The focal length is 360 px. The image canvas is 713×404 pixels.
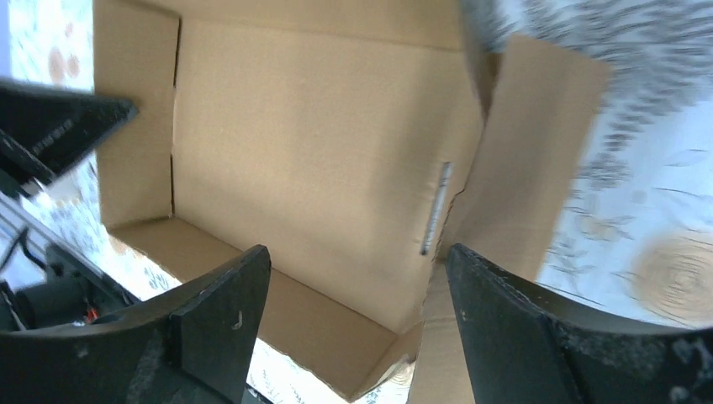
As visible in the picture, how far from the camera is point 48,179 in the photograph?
0.251 metres

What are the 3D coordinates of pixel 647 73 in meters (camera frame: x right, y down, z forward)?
(0.132, -0.061, 0.164)

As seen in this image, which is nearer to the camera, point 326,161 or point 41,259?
point 326,161

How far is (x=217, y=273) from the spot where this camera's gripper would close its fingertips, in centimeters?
5.9

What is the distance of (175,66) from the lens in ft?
1.036

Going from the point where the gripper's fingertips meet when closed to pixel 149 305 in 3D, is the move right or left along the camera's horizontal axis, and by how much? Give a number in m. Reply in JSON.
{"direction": "left", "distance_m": 0.049}

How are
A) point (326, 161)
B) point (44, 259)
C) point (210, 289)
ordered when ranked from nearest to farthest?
point (210, 289), point (326, 161), point (44, 259)

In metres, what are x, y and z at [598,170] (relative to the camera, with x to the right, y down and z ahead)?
(0.119, -0.018, 0.180)

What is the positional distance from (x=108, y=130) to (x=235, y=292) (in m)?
0.246

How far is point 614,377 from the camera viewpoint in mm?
53

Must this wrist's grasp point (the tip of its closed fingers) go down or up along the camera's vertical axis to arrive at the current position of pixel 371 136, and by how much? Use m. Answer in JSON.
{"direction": "up", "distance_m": 0.063}

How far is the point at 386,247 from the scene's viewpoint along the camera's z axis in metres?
0.243

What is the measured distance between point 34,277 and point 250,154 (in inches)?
20.71

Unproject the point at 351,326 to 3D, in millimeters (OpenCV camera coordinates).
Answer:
(-6, 82, 248)

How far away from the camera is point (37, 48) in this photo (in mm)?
445

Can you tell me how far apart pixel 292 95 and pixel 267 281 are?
160 mm

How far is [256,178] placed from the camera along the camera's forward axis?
290 mm

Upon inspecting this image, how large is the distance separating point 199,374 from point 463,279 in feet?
0.277

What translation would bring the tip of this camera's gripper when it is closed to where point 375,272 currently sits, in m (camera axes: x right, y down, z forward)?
(0.011, 0.027, 0.101)

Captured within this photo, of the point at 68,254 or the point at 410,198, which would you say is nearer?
the point at 410,198

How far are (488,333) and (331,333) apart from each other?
155 mm

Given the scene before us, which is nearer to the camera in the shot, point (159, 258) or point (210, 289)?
point (210, 289)

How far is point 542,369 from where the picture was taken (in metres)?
0.071

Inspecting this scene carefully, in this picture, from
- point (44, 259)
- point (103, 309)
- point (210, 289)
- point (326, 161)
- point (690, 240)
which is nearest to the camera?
point (210, 289)

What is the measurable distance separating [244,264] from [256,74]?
7.90 inches

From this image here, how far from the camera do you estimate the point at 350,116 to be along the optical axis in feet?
0.789

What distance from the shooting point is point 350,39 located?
0.232m
